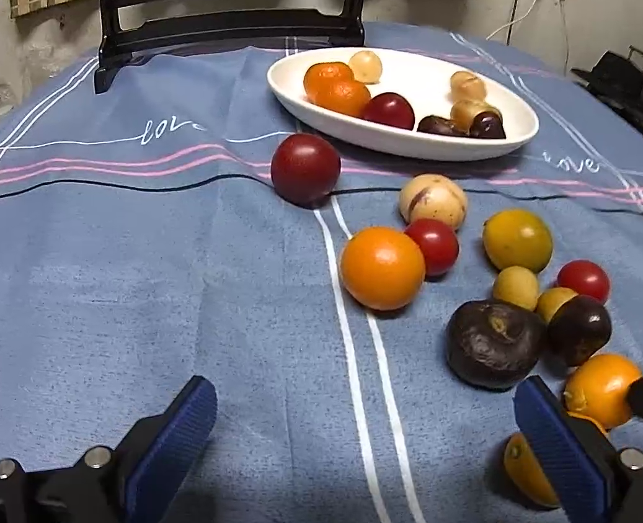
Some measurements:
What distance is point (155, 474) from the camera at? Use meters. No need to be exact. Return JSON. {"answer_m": 0.07}
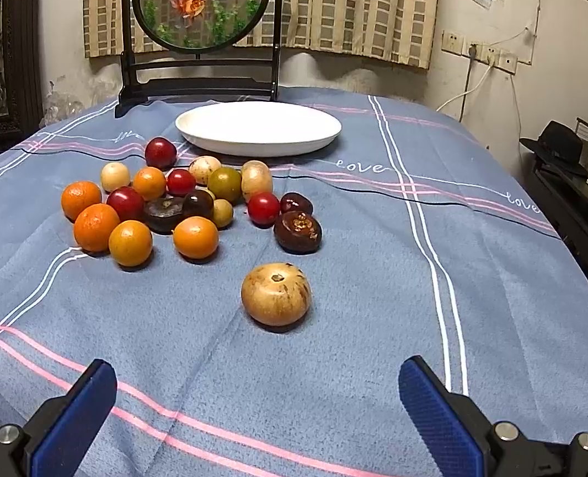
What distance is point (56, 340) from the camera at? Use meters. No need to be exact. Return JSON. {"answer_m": 0.17}
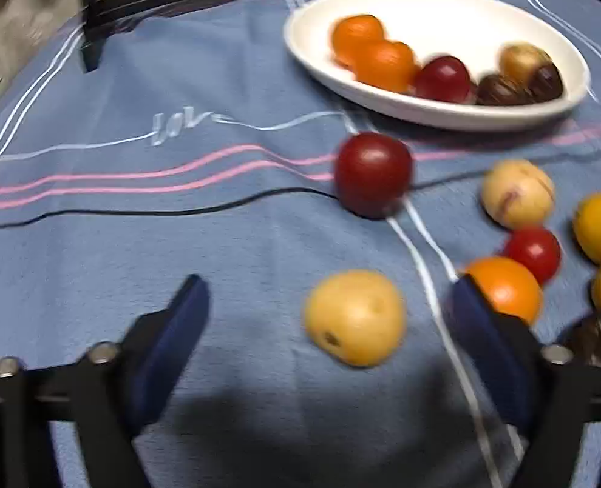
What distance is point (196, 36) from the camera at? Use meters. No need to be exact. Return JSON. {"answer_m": 0.32}
